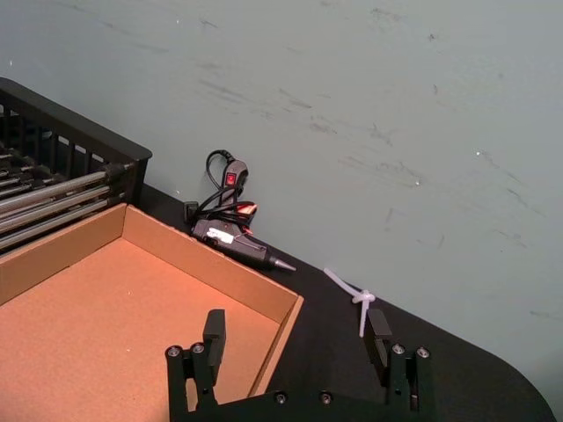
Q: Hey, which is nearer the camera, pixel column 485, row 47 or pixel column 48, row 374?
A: pixel column 48, row 374
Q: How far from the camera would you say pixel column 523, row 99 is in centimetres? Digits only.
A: 30.7
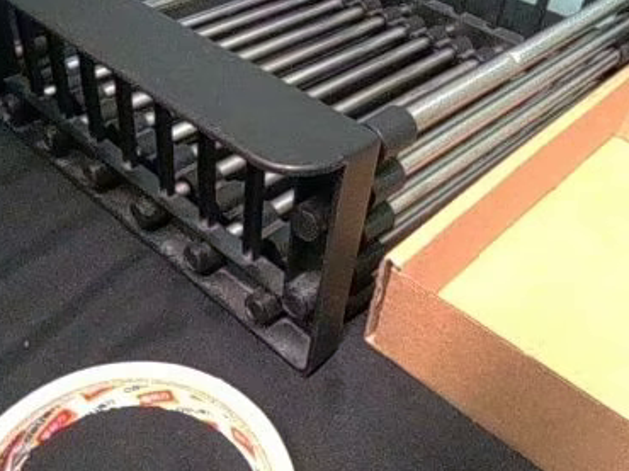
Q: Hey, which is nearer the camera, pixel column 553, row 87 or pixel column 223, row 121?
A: pixel column 223, row 121
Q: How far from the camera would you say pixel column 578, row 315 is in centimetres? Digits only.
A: 24.7
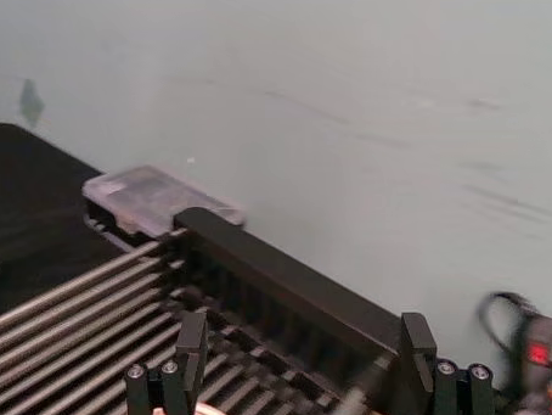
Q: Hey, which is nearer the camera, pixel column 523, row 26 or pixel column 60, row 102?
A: pixel column 523, row 26
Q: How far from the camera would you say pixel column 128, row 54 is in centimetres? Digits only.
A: 54.3
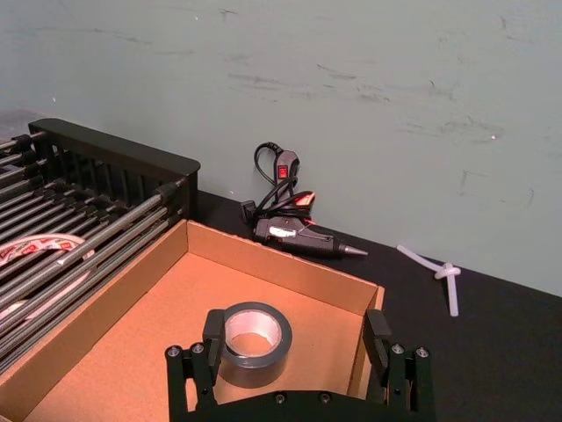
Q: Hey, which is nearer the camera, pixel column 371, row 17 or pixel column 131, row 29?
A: pixel column 371, row 17
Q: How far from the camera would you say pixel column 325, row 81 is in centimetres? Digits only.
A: 34.2
